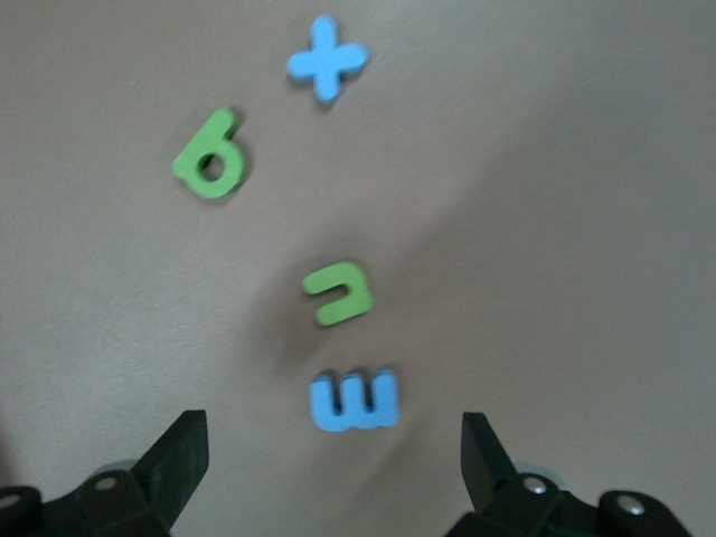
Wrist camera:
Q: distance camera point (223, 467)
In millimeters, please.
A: roughly 197 millimeters
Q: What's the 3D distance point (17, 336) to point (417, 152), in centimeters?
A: roughly 18.9 centimeters
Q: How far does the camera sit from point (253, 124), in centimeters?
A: roughly 17.6 centimeters
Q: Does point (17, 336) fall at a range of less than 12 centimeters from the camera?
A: no
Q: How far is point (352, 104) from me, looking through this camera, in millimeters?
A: roughly 175 millimeters
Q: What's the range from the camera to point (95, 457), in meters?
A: roughly 0.195 meters
